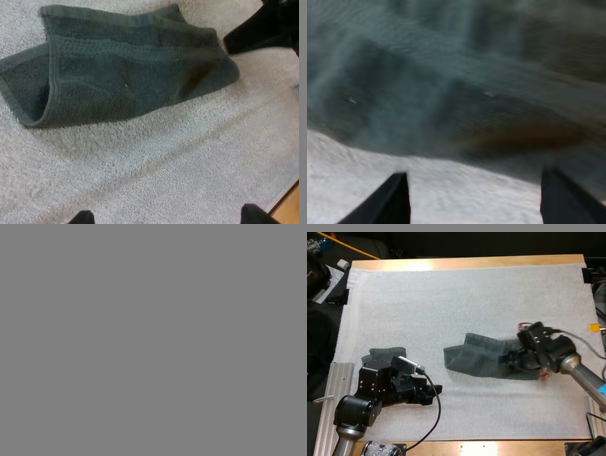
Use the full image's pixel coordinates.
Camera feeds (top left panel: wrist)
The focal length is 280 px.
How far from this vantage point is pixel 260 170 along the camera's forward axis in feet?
1.324

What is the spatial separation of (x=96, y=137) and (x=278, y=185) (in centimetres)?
27.5

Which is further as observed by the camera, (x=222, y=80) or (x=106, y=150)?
(x=222, y=80)

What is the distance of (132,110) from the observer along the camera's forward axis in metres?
0.327

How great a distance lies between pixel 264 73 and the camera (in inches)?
19.09

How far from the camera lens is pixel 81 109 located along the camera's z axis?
0.292 metres

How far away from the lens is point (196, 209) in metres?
0.329

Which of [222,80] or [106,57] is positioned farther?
[222,80]

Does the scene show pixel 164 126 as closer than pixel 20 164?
No

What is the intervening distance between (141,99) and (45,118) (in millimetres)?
110

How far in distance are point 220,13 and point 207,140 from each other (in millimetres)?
232

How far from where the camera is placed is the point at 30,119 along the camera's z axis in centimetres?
26.8

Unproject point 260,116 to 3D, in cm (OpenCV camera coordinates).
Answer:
(16.4, 0.0, 44.4)

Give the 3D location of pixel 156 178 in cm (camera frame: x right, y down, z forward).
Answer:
(0.1, 6.9, 31.5)

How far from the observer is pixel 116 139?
306 millimetres

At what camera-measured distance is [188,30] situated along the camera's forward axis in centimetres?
41.5

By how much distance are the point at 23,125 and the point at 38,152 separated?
0.029 m

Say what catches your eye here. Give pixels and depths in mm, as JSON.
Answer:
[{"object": "towel", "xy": [121, 70], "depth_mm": 332}]
